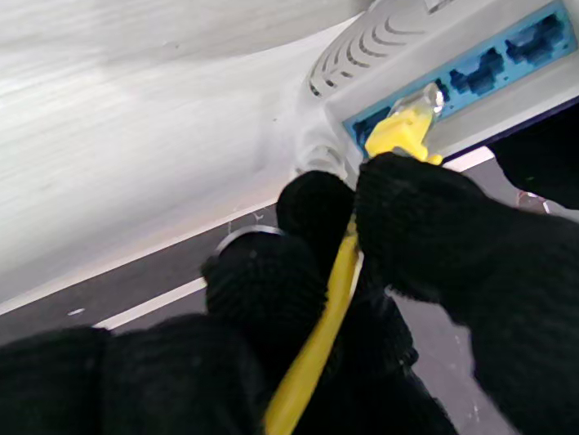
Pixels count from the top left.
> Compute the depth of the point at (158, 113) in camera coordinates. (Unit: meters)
0.214
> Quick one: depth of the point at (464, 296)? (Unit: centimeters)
7.0
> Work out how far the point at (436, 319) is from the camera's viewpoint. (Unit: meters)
0.582
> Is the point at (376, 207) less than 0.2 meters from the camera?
yes
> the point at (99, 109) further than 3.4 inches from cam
yes
